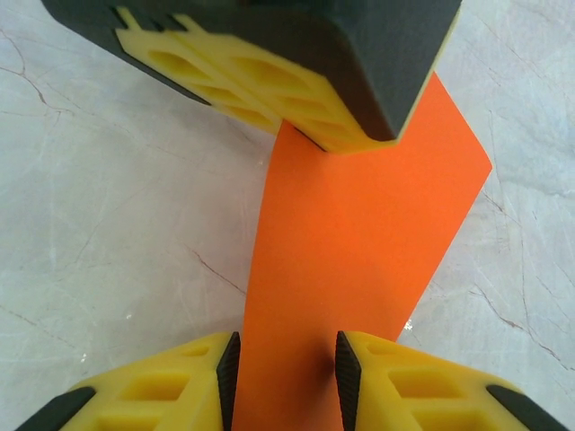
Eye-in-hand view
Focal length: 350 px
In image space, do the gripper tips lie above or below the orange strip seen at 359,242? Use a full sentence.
In the shot, the gripper tips are below the orange strip seen at 359,242.
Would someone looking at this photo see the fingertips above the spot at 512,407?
Yes.
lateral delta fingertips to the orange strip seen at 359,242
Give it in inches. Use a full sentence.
The off-center distance of the orange strip seen at 359,242 from the gripper centerline is 1.0 in to the right.
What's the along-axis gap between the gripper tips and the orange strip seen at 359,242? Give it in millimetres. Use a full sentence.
Counting only the direction the gripper points, the orange strip seen at 359,242 is ahead of the jaw tips by 39 mm.
